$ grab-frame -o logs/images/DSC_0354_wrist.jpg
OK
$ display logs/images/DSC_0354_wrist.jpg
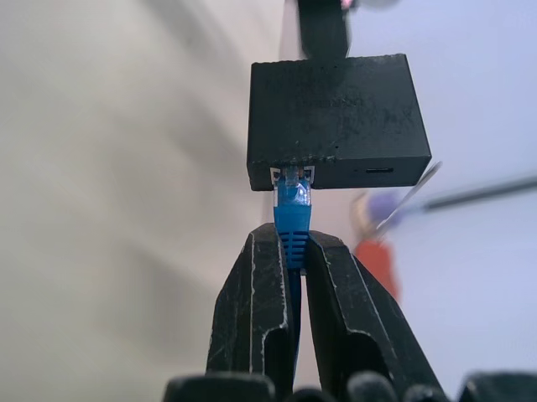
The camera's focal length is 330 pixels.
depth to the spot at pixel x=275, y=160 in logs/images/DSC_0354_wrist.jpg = 11 cm
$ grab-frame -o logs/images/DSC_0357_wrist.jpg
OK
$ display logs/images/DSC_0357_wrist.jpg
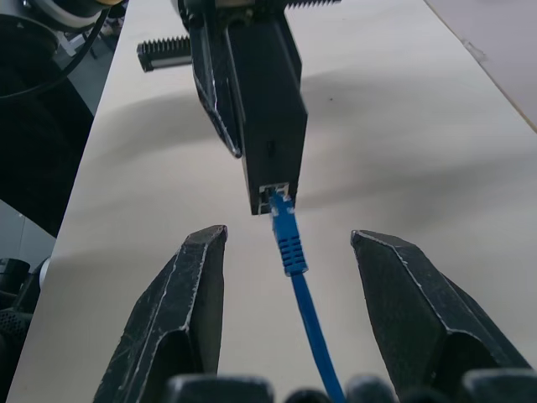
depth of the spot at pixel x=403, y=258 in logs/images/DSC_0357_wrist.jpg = 7 cm
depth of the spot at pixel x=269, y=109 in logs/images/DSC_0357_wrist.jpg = 10 cm
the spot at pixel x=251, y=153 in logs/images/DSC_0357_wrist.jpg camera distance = 10 cm
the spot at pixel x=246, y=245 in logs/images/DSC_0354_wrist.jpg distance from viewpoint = 8 cm
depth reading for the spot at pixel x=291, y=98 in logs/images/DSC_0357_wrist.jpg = 10 cm
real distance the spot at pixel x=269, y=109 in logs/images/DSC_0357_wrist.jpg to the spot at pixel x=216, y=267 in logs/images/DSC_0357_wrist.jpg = 5 cm
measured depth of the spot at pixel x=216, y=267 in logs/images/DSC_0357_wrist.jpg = 8 cm
